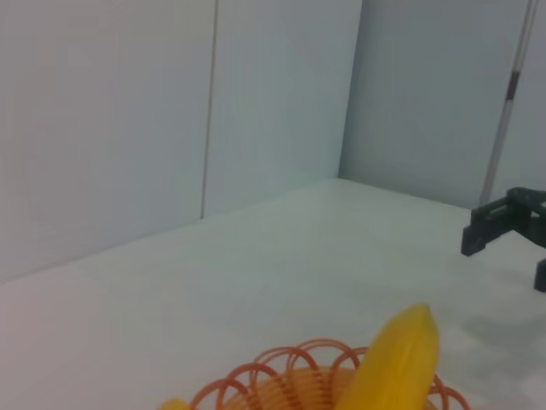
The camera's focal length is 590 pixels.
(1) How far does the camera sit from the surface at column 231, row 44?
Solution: It's about 69.2 centimeters away.
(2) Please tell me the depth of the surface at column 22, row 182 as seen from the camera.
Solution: 49.5 centimeters.
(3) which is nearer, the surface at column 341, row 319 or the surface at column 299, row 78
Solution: The nearer one is the surface at column 341, row 319.
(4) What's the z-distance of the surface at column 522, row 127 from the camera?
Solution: Roughly 90.3 centimeters.
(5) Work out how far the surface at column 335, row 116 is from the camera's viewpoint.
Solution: 98.5 centimeters, roughly.
